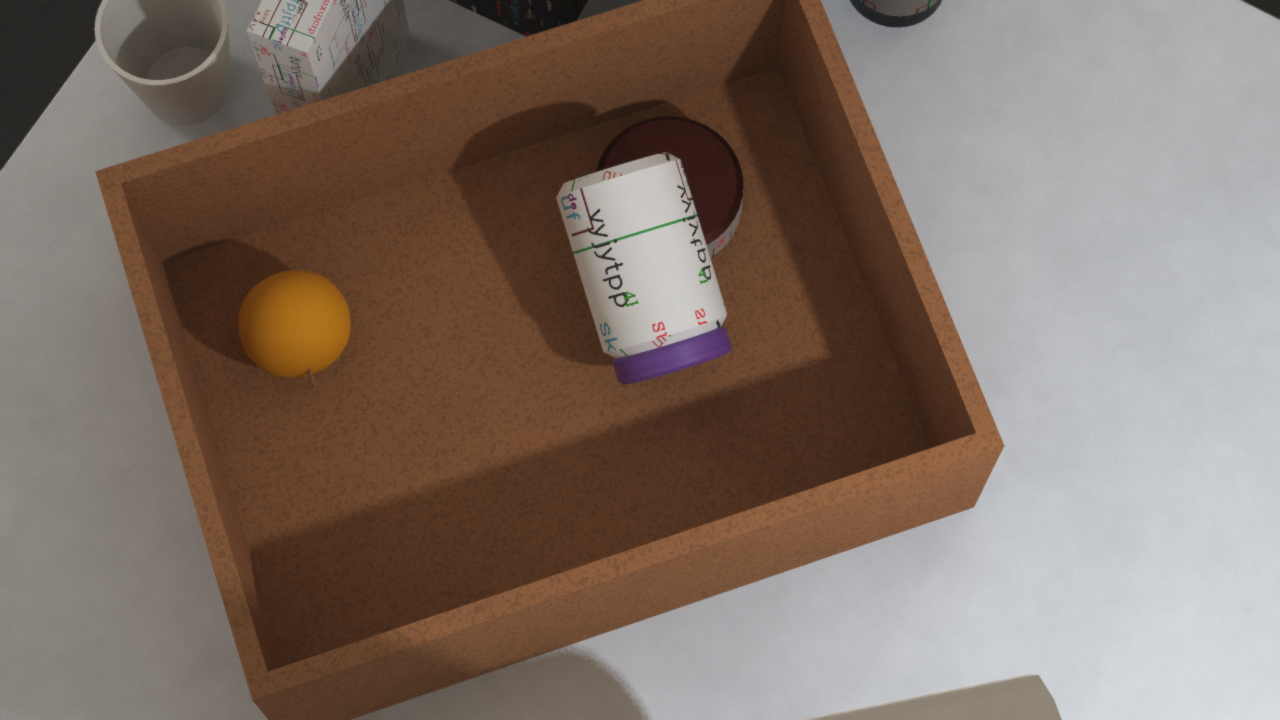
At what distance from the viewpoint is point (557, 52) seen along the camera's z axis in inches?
51.47

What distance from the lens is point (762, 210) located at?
139.6 centimetres

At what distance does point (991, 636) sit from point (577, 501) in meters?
0.240

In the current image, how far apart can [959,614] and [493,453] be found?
0.274 meters

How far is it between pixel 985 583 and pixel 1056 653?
2.13 inches

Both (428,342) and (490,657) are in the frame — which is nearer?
(490,657)

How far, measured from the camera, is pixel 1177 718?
4.277ft

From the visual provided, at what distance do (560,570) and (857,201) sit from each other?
10.31 inches

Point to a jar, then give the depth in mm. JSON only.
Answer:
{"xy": [645, 267], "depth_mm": 1282}

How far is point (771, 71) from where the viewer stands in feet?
4.674

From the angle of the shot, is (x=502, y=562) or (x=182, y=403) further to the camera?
(x=502, y=562)

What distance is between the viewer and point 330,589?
4.344ft

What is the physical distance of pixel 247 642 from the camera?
47.07 inches

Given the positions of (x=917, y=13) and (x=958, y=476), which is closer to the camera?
(x=958, y=476)

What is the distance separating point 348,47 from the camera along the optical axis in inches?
51.99

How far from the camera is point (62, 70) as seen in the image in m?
2.231

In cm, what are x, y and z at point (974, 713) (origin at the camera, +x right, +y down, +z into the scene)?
(8.9, 9.4, 64.1)

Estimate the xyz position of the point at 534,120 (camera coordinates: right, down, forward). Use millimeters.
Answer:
(-61, -137, 1379)
